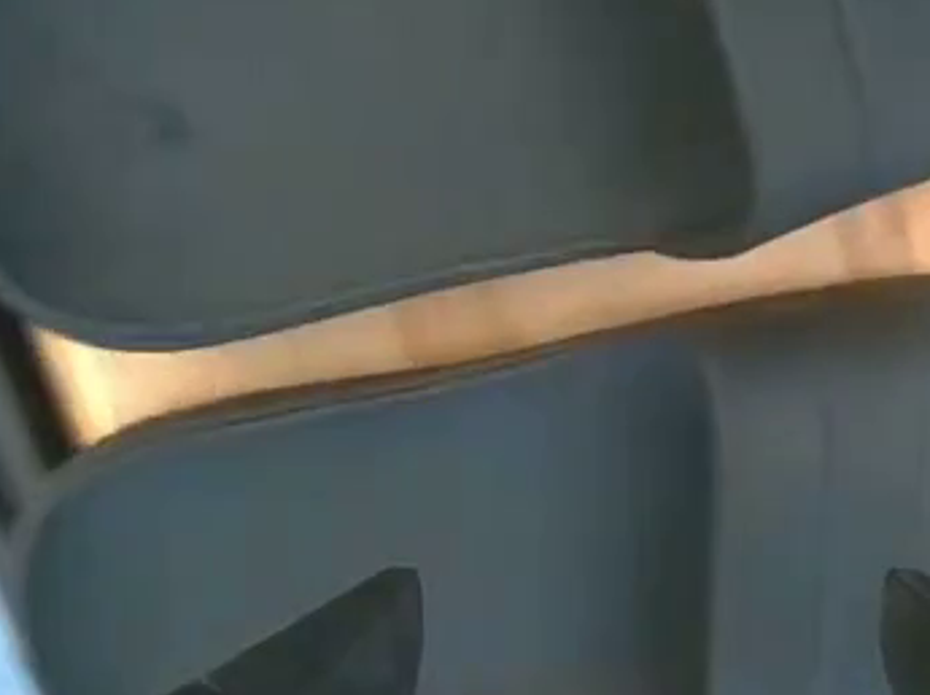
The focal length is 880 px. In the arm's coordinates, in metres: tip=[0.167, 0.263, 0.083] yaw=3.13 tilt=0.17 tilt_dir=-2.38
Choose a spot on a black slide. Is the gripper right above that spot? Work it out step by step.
Black slide: at (653, 494)
Spot straight below the gripper: (587, 447)
Error right in the picture ≈ 0.014 m
Error up in the picture ≈ -0.011 m
Picture right, in the arm's axes = (cos(yaw), sin(yaw)) = (cos(3.13), sin(3.13)) = (-1.000, 0.012)
Picture up, in the arm's axes = (-sin(yaw), cos(yaw)) = (-0.012, -1.000)
Move = error right * picture right + error up * picture up = 0.014 * (-1.000, 0.012) + (-0.011) * (-0.012, -1.000) = (-0.014, 0.011) m
Target = tip + move = (0.167, 0.263) + (-0.014, 0.011) = (0.153, 0.274) m
Length of the move = sqrt((-0.014)^2 + 0.011^2) = 0.018 m
Lined up (within 0.02 m)? 0.018 < 0.02, so yes
